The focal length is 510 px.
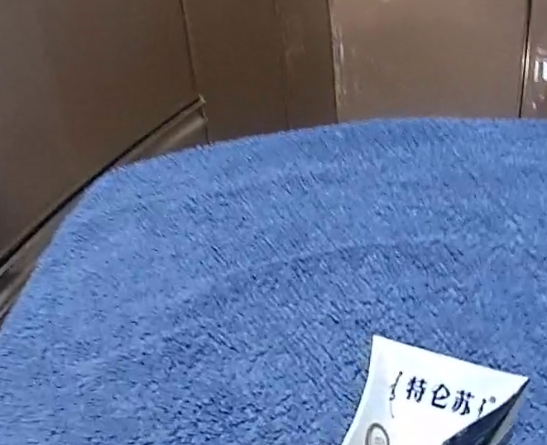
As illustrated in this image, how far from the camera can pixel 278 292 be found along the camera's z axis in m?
0.241

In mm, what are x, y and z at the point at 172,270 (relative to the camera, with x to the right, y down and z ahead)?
(-55, 24, 272)

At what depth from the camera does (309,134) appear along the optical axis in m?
0.386

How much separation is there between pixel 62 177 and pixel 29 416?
0.317 m

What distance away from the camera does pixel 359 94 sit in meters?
1.217

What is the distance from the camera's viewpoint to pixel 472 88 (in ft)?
3.603

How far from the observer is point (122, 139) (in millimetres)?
553

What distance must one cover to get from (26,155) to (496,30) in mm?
979

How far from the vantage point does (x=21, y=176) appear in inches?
16.61

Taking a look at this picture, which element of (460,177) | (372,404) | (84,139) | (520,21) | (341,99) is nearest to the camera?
(372,404)

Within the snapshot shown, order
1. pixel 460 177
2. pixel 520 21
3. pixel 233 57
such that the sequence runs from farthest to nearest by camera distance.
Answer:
pixel 520 21 > pixel 233 57 > pixel 460 177

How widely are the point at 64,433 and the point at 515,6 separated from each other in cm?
113.0

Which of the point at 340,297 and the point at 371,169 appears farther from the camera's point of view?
the point at 371,169

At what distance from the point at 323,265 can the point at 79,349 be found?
0.423 ft

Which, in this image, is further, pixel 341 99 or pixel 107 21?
pixel 341 99

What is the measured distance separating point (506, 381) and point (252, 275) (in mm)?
145

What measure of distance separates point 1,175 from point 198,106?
0.338m

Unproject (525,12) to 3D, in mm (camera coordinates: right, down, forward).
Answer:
(514, -494, 952)

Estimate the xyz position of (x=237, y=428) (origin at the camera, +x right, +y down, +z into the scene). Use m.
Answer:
(-0.015, 0.076, 0.178)

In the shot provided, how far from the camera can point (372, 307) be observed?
0.730 ft

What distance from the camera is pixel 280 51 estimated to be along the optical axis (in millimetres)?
917

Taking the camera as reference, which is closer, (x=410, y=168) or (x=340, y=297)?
(x=340, y=297)

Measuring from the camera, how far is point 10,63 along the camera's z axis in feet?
1.281
